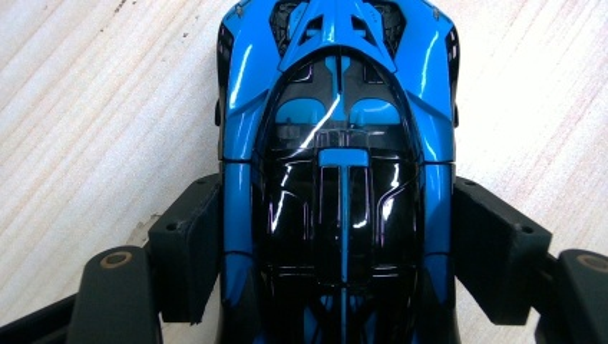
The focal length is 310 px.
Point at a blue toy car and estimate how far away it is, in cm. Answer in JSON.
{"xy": [336, 118], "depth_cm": 7.3}
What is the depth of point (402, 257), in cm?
7.0
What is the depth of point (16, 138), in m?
0.113
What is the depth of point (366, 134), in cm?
7.2
